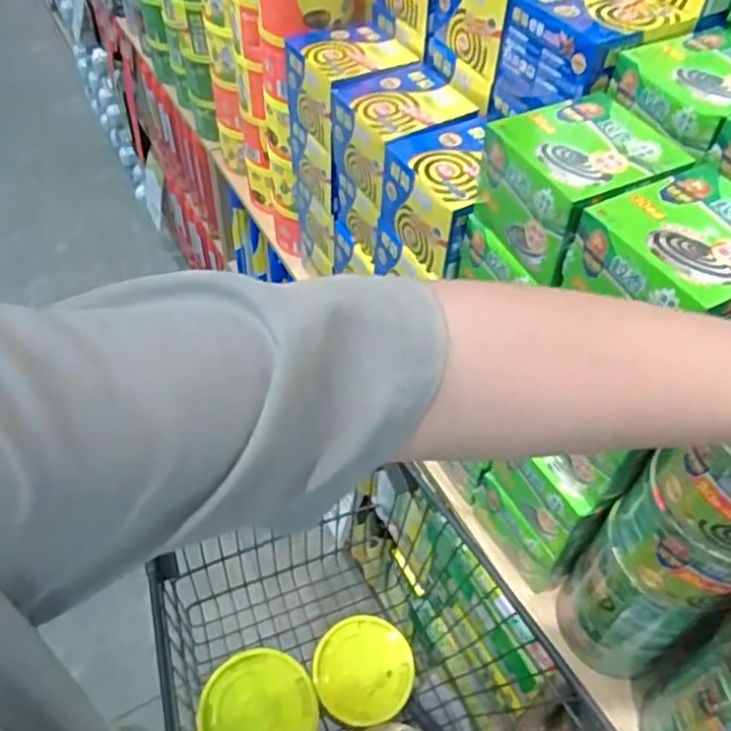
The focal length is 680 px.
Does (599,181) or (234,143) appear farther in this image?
(234,143)

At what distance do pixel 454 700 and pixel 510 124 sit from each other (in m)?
0.890

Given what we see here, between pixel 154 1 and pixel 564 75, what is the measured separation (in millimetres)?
1211

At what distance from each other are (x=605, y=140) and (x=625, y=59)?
120 mm

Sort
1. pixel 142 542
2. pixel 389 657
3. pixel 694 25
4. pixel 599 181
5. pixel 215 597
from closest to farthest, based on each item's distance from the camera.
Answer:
pixel 142 542, pixel 599 181, pixel 694 25, pixel 389 657, pixel 215 597

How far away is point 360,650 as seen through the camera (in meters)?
1.002

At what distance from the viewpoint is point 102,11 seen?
7.155ft

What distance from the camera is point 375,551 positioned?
1.209 metres

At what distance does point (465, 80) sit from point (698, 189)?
1.276 ft

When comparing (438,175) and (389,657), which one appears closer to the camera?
(438,175)

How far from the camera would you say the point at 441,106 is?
0.846m

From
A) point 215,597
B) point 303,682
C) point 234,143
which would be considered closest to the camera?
point 303,682

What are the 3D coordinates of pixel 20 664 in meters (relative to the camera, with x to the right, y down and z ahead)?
(-0.132, 0.114, 0.260)

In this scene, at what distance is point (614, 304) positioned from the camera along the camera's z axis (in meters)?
0.297

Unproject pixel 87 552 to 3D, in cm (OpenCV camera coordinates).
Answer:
(-10.5, 7.1, 25.8)

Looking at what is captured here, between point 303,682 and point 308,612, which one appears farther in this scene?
point 308,612

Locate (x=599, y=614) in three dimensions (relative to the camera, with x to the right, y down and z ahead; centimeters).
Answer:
(26.3, 28.0, 76.8)

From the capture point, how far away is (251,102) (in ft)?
3.964

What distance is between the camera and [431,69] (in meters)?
0.905

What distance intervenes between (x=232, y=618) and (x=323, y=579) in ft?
0.526

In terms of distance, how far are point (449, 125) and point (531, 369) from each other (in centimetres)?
62.3

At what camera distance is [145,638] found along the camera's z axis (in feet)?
5.012

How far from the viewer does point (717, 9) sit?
70.4cm
